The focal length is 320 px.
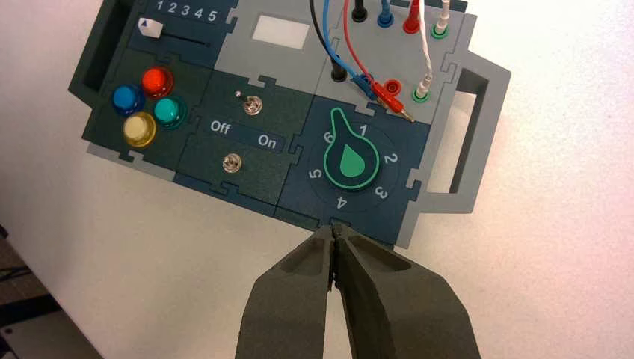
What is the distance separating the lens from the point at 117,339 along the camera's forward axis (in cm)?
36.4

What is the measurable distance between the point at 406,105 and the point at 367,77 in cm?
4.1

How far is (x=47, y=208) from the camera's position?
1.322ft

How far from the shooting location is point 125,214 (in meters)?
0.382

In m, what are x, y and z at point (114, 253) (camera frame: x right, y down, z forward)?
(-0.237, 0.086, 0.378)

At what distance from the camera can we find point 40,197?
0.407 metres

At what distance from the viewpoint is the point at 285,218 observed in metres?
0.258

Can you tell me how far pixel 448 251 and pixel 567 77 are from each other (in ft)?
0.695

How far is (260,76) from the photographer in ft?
0.915

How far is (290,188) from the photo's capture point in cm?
26.0

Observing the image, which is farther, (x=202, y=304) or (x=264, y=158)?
(x=202, y=304)

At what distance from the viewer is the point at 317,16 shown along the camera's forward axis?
27.6 cm

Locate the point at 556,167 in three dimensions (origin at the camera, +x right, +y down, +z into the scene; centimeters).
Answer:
(23.8, -1.3, 30.7)

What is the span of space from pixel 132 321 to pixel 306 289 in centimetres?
37.6

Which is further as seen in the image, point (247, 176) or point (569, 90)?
point (569, 90)

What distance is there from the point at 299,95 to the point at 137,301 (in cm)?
30.1
